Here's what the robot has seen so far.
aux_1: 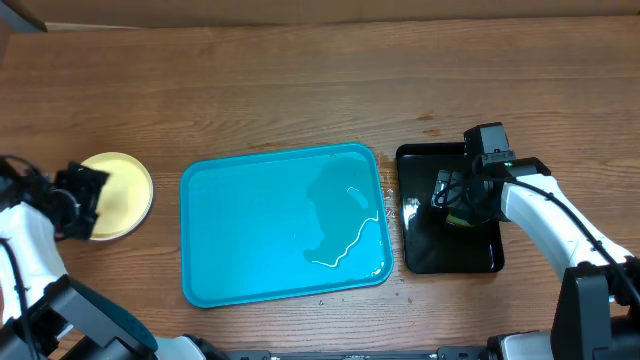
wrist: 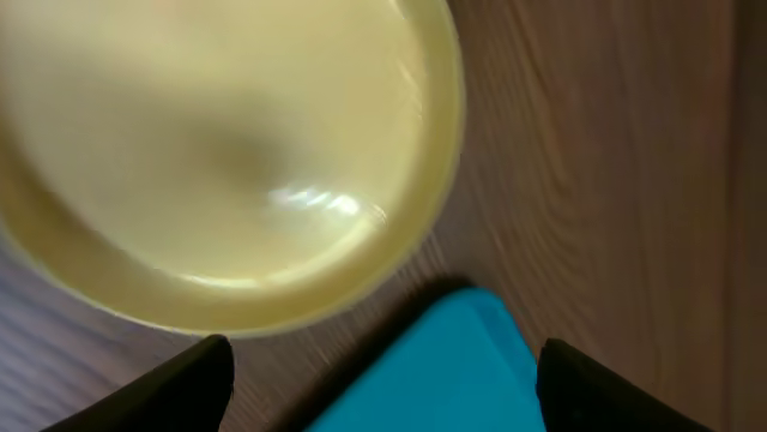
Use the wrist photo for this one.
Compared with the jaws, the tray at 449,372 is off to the right.
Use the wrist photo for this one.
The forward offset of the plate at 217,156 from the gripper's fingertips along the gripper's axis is 96 mm.
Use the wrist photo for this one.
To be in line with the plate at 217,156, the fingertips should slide 74 mm to the left.
